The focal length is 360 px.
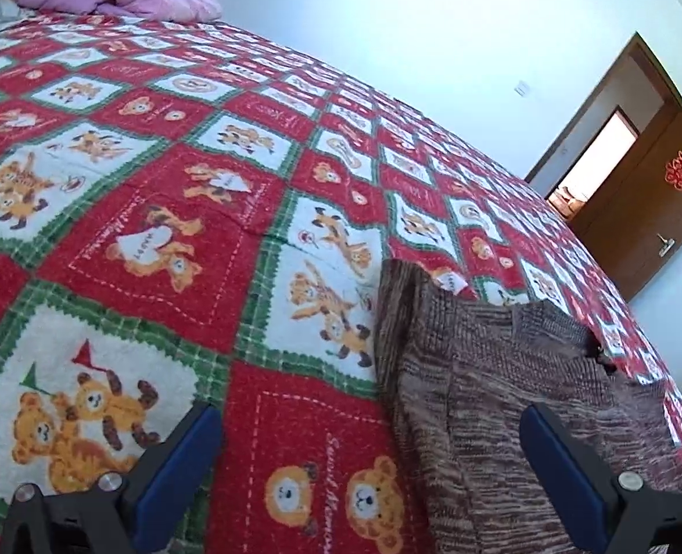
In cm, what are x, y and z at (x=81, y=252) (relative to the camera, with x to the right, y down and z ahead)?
(-11.4, -1.3, 12.5)

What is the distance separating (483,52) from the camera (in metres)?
1.72

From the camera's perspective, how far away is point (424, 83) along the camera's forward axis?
6.114ft

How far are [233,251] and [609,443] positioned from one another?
0.953 feet

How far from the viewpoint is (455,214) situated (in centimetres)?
43.0

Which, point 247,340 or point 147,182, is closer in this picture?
point 247,340

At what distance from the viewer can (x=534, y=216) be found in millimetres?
787

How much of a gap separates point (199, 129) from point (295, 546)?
0.30 metres

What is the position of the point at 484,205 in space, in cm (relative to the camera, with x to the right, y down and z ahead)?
(22.2, -11.5, 51.9)

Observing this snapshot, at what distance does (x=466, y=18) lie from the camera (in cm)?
158.9

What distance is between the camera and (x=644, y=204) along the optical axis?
1.89 metres

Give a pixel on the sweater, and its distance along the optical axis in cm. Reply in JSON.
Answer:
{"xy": [496, 407], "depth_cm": 17.4}

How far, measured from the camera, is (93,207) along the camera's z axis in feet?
0.48

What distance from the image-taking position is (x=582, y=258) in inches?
29.43

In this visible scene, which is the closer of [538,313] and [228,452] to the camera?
[228,452]

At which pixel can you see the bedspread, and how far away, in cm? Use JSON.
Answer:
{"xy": [147, 233], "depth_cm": 15.5}

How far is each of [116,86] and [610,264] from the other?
9.472 ft

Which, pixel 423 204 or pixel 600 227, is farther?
pixel 600 227

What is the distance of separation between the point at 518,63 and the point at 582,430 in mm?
2315

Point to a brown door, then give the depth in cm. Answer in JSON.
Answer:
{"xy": [664, 198], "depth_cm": 171.7}
